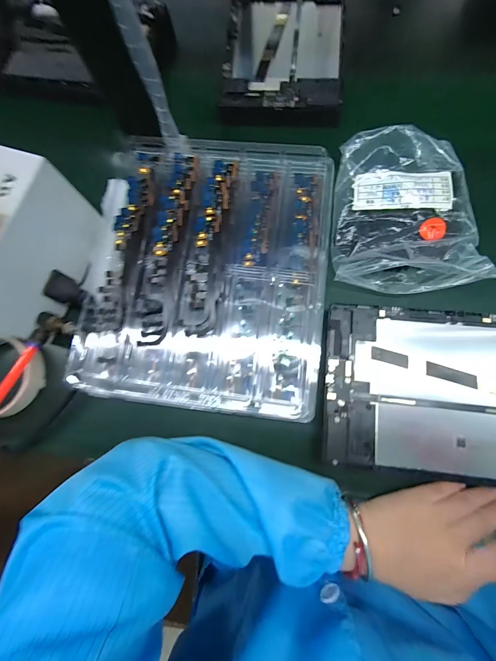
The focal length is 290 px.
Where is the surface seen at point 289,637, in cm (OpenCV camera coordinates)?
(3.1, 22.8, 21.3)

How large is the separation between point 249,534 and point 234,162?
0.345 metres

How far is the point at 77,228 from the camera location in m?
0.297

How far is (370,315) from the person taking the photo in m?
0.275

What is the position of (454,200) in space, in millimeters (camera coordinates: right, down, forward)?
(212, -133, 295)

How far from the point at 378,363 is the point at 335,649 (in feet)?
0.709

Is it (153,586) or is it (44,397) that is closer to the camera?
(153,586)

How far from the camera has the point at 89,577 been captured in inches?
6.83

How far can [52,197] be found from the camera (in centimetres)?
25.8

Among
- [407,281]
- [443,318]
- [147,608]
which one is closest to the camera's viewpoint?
[147,608]

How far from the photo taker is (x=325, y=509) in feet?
0.778

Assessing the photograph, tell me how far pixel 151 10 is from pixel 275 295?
41.0cm

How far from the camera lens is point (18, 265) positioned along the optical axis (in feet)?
0.819

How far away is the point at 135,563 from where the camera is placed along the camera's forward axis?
18.9 cm

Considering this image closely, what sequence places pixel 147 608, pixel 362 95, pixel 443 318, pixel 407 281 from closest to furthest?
pixel 147 608 → pixel 443 318 → pixel 407 281 → pixel 362 95

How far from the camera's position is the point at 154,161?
306mm

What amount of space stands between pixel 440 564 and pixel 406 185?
13.23 inches

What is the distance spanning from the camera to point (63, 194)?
0.268m

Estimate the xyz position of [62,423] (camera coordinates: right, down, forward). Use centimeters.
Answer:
(-20.0, 10.0, 31.0)

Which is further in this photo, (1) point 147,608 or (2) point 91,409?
(2) point 91,409

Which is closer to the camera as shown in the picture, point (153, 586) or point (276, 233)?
point (153, 586)

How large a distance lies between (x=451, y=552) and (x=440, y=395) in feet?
0.395

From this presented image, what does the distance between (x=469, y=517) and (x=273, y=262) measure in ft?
0.919
